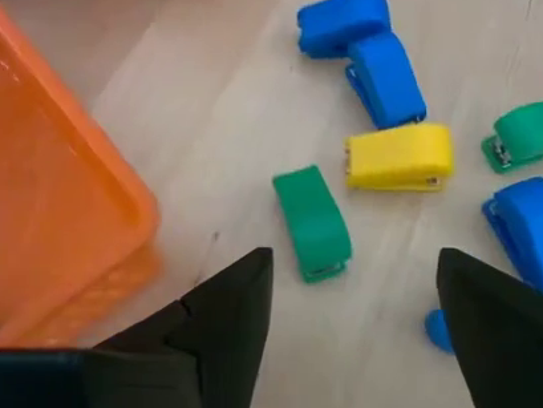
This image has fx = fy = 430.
In the real world, the longest dimension of the little staplers is about 3.8 cm.
In reality, the little staplers is 2.5 cm wide.
